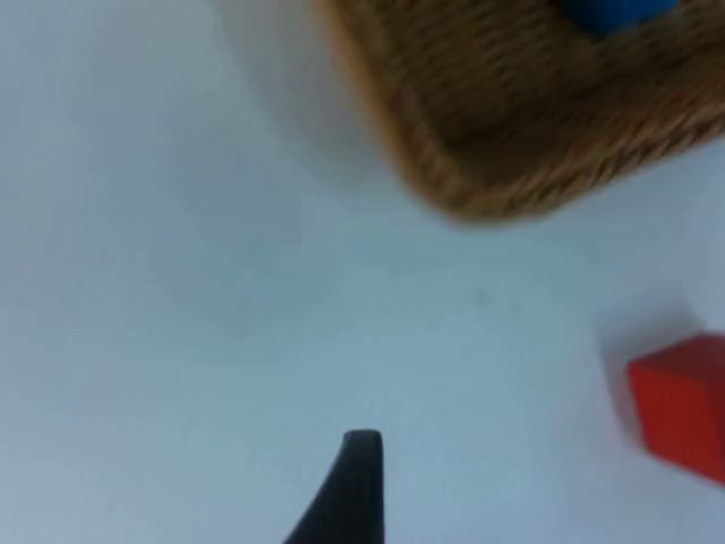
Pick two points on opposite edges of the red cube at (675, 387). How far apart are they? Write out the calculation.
Real span ≈ 5.4 cm
Endpoints: (675, 343), (675, 465)
Apparent span = 465 - 343 = 122 px
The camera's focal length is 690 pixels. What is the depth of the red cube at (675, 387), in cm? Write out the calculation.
Depth = focal length * real span / apparent span = 690 * 5.4 / 122 = 30.5 cm
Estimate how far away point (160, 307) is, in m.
0.255
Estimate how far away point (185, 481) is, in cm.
26.0
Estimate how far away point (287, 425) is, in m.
0.270
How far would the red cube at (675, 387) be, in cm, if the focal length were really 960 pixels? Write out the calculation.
Depth = focal length * real span / apparent span = 960 * 5.4 / 122 = 42.5 cm
